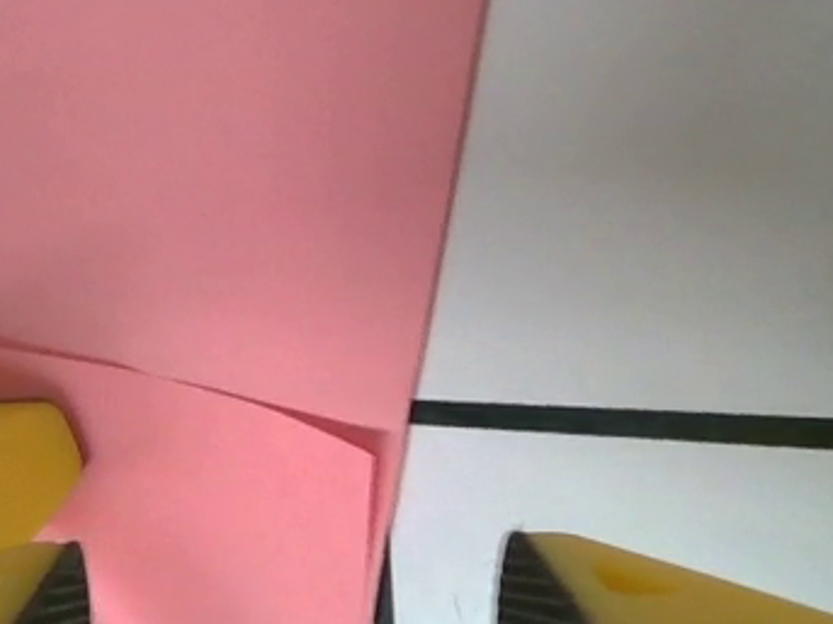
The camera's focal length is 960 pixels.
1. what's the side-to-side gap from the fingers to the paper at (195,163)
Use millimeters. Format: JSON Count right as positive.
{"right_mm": -17}
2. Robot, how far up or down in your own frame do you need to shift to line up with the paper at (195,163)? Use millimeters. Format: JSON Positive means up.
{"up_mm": 5}
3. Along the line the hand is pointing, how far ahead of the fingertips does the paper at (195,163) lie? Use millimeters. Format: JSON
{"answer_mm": 97}
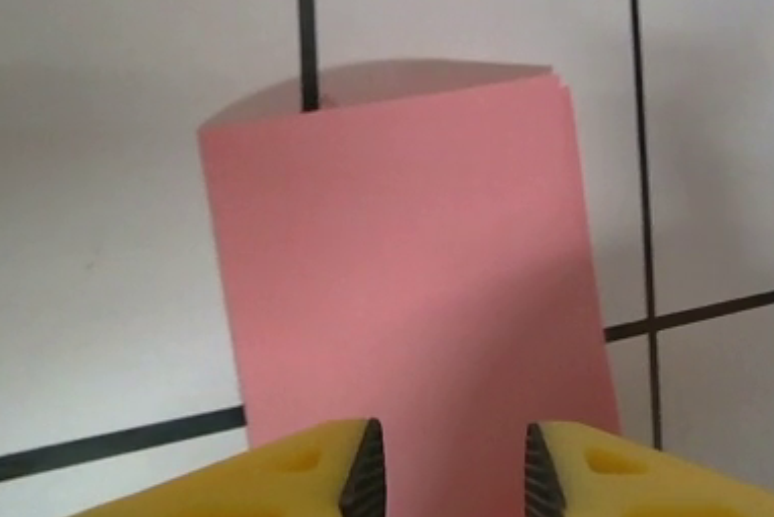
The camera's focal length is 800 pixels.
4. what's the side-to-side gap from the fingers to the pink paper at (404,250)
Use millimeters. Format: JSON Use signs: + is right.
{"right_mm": -10}
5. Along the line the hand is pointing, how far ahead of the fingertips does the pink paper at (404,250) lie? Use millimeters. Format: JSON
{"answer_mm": 74}
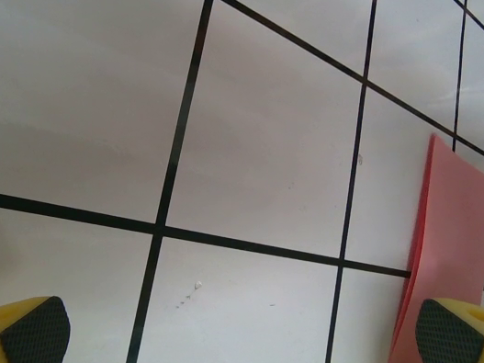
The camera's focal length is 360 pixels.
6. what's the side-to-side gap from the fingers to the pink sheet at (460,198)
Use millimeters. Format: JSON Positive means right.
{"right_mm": 155}
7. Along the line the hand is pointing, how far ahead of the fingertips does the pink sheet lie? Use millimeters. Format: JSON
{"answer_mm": 155}
